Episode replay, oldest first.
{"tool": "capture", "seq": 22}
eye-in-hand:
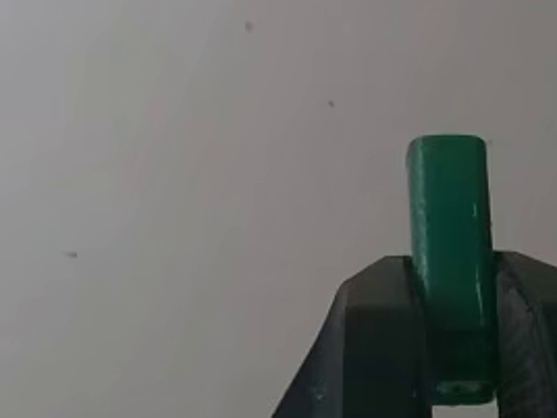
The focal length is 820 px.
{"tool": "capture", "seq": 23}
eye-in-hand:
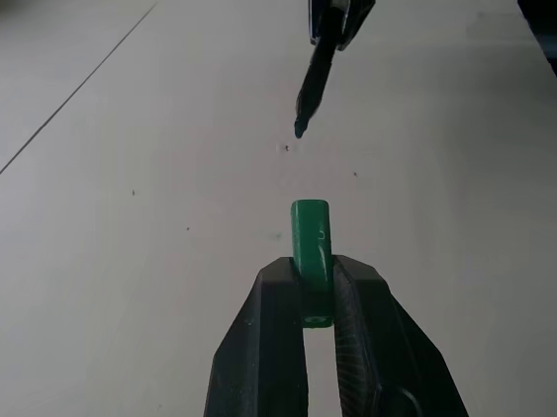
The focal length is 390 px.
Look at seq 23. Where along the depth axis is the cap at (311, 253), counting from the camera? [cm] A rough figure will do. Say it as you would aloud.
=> ten centimetres
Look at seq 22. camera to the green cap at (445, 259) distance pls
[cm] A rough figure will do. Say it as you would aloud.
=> ten centimetres
